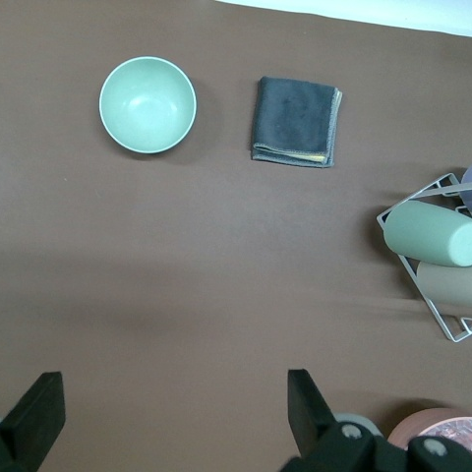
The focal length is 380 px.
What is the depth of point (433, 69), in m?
0.580
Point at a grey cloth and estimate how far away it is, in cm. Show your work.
Location: (294, 125)
Edge pixels: (291, 165), (301, 81)
Apparent span = sqrt((301 - 291)^2 + (165 - 81)^2) = 85 px
Actual span: about 12.5 cm
Distance = focal length * actual span / apparent span = 380 * 12.5 / 85 = 55.9 cm
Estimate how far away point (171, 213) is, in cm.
58.3
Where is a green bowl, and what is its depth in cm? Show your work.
Location: (147, 105)
Edge pixels: (113, 70), (181, 138)
Apparent span = sqrt((181 - 113)^2 + (138 - 70)^2) = 96 px
Actual span: about 13.4 cm
Distance = focal length * actual span / apparent span = 380 * 13.4 / 96 = 53.0 cm
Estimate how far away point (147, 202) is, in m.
0.583
